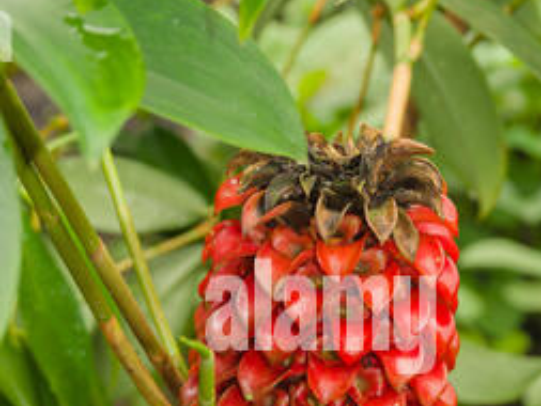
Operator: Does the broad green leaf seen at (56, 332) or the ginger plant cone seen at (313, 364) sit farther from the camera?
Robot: The broad green leaf
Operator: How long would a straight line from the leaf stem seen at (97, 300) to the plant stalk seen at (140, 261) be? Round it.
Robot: Around 5cm
